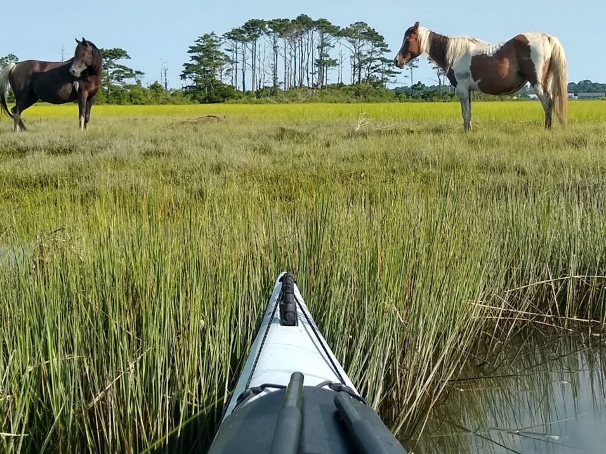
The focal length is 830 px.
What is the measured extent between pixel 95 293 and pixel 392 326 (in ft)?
4.43

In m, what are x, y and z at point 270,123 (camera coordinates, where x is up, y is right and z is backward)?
(2.62, -0.80, -20.96)

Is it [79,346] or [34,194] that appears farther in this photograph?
[34,194]

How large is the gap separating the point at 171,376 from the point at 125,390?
0.24 m

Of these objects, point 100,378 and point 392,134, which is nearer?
point 100,378

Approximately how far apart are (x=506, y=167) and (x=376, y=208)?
15.9ft

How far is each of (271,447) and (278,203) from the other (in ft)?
11.4

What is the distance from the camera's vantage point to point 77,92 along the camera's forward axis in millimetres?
18146

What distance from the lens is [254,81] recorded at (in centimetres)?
6305

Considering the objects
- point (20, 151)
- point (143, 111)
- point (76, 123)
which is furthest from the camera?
point (143, 111)

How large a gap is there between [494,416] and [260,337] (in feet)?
4.11

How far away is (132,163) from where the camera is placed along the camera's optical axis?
11444 millimetres

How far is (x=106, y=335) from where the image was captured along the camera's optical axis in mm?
3637

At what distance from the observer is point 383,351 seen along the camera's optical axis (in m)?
3.89

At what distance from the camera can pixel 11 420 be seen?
10.8ft

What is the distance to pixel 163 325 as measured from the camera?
366 centimetres

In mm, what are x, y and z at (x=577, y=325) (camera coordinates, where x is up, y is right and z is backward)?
(-614, 1709, -5131)

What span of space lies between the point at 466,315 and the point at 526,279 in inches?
34.7

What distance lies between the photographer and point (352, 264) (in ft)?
14.0

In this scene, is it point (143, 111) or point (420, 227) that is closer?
point (420, 227)

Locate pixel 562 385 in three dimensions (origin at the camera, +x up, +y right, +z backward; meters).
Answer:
(-0.83, 1.36, -4.35)

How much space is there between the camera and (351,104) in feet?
111

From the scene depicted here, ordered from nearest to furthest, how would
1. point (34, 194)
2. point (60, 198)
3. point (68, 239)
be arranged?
point (68, 239), point (60, 198), point (34, 194)
